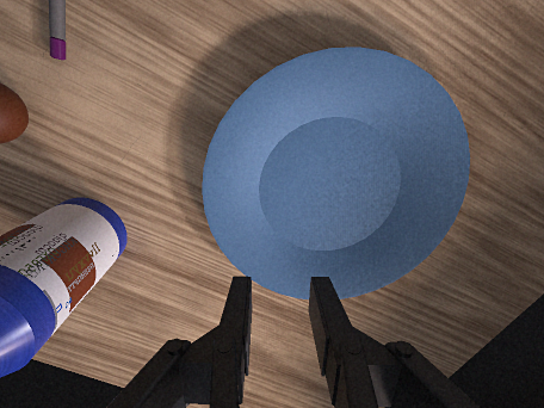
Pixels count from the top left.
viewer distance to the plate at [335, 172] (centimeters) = 21.7
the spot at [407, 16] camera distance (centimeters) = 18.1
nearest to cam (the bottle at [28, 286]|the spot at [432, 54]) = bottle at [28, 286]
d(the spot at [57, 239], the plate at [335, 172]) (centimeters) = 20.4
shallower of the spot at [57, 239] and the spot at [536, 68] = spot at [57, 239]
